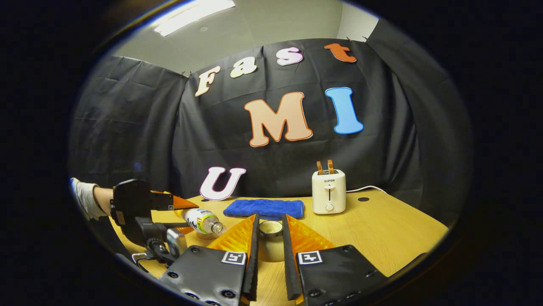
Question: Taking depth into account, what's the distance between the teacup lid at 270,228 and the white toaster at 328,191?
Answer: 34.8cm

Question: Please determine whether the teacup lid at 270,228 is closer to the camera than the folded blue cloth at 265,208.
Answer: Yes

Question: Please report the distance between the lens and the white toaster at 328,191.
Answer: 41.4cm

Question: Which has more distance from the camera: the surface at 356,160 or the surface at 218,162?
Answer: The surface at 218,162

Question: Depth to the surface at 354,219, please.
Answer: 33.9cm

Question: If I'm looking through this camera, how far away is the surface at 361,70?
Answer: 57.1cm

